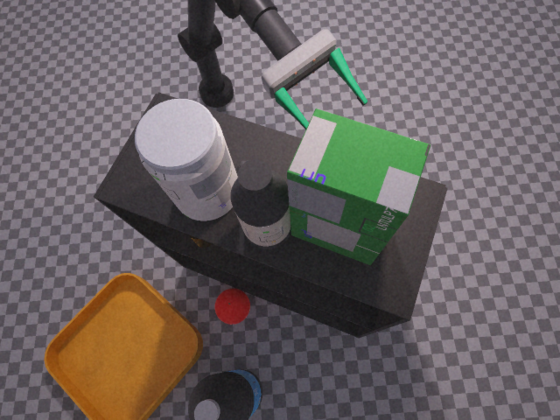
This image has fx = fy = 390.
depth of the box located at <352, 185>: 30.2 centimetres
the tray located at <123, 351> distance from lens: 82.1 centimetres
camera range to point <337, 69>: 60.7 centimetres
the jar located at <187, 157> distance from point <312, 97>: 73.6 centimetres
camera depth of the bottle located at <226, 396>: 53.7 centimetres
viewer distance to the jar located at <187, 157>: 35.3 centimetres
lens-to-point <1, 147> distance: 101.9 centimetres
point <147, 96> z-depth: 105.3 centimetres
